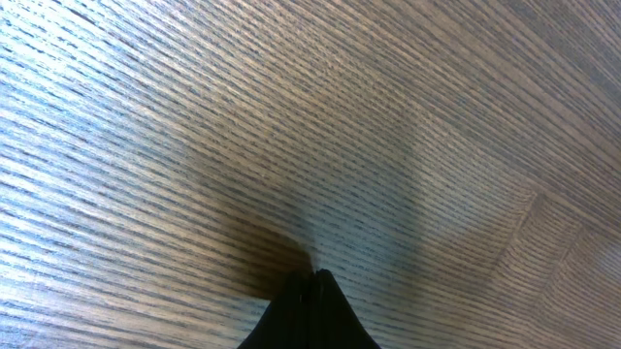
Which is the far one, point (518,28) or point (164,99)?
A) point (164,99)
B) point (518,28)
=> B
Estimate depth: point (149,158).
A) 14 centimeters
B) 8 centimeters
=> B
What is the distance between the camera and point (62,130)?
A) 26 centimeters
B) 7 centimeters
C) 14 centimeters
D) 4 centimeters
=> B
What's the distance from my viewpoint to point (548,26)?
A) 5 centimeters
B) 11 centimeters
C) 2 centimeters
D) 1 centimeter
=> B
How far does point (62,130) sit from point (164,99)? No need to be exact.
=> 2 centimeters
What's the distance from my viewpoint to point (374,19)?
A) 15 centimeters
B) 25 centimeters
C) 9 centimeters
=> C
